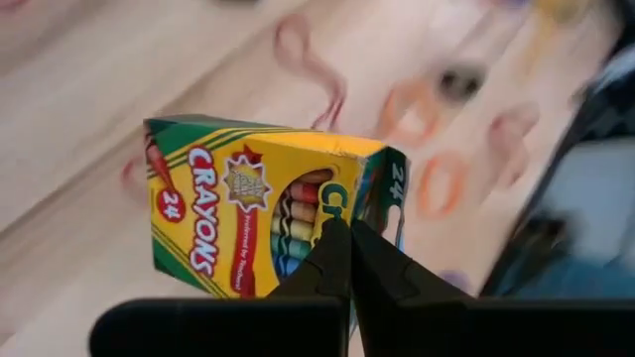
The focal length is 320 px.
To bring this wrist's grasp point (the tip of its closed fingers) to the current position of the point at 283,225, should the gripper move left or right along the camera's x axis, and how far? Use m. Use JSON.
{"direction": "left", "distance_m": 0.023}

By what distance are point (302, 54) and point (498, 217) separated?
0.281m

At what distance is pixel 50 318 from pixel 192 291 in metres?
0.078

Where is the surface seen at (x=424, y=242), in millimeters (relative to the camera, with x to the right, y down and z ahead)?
(102, 60, 315)

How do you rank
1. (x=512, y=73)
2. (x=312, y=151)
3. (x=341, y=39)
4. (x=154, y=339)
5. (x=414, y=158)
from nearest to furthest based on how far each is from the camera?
(x=154, y=339) < (x=312, y=151) < (x=341, y=39) < (x=414, y=158) < (x=512, y=73)

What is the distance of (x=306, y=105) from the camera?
268 millimetres

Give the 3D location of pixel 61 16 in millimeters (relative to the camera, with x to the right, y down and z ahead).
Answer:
(-161, -103, 198)

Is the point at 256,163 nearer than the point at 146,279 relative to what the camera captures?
Yes

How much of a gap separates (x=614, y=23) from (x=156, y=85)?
0.691 metres

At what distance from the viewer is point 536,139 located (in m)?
0.409

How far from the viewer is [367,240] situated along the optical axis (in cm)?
8.8

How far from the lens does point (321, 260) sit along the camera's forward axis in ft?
0.246

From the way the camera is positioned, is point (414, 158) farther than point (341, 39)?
Yes

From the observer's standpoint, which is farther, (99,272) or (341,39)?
(341,39)

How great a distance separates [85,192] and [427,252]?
0.284 meters

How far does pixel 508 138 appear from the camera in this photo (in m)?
0.384

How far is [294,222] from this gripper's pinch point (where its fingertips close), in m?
0.020

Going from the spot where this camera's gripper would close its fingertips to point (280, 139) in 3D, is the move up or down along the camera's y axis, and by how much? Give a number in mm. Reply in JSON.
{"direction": "up", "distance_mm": 34}

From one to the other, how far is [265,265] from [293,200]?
29 millimetres

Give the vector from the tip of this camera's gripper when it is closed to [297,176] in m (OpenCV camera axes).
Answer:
(-0.018, -0.021, 0.000)

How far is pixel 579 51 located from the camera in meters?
0.474

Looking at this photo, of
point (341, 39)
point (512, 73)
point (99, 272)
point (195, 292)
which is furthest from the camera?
point (512, 73)

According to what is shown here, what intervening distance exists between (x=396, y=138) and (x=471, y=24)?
185 mm

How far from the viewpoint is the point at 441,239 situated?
0.325 metres

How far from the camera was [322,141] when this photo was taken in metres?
0.116

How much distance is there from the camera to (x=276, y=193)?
4.50 inches

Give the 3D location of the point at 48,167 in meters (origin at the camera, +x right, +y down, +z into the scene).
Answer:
(-0.162, -0.009, 0.190)
